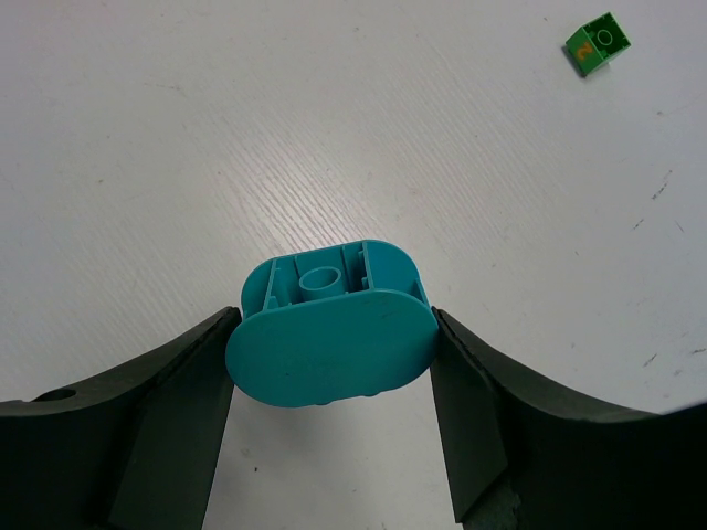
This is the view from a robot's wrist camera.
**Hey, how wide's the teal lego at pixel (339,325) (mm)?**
Maybe 57mm.

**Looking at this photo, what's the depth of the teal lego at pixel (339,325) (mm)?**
120mm from the camera.

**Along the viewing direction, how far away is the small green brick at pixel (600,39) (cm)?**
34.1cm or so.

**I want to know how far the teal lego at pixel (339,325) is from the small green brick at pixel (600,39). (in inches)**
Estimated: 14.1in.

